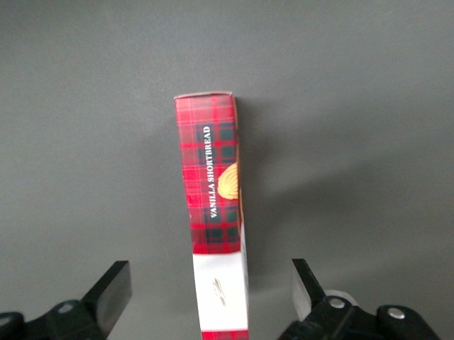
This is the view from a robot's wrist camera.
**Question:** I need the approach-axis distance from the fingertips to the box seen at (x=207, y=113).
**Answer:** About 0.039 metres.

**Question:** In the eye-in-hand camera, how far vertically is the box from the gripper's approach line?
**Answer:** 0.088 metres up.

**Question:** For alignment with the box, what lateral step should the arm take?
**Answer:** 0.002 metres to the left.

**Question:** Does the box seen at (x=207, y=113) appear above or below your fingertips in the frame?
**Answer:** Above.

